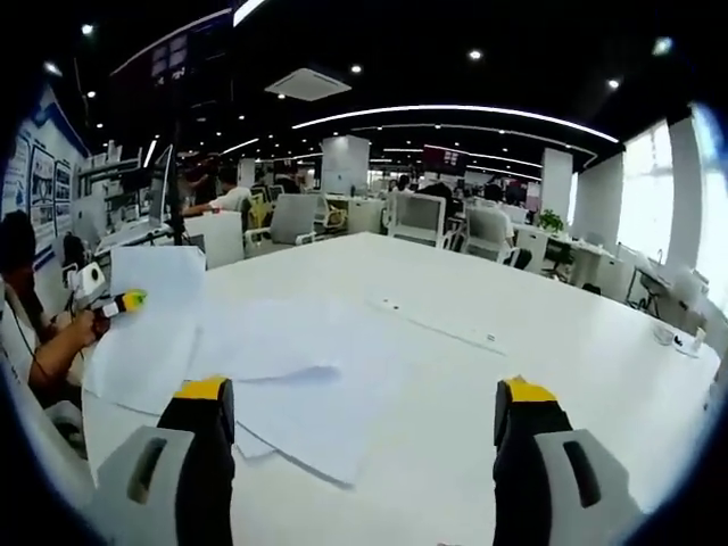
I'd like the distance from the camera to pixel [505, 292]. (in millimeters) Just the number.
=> 583
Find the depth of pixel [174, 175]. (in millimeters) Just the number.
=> 589
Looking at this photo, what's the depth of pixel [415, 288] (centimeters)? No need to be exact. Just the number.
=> 58
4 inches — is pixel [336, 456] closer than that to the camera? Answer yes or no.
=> No.
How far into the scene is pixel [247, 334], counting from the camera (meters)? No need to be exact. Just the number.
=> 0.36
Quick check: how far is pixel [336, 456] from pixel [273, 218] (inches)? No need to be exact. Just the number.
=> 88
